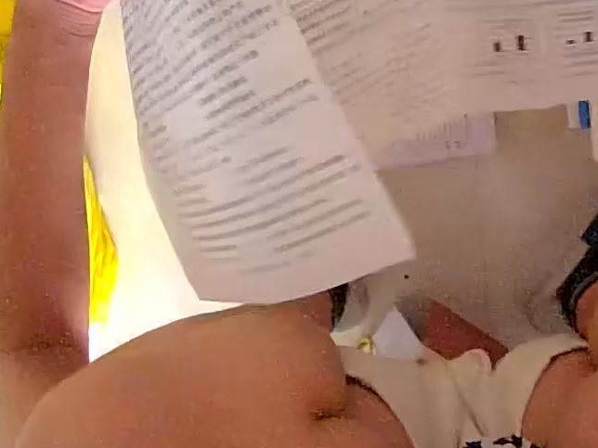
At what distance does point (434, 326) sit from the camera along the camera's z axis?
0.680 metres

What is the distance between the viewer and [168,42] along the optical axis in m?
0.263

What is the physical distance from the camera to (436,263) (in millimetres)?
636

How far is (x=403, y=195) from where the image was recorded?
1.984ft

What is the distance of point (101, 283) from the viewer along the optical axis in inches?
27.75
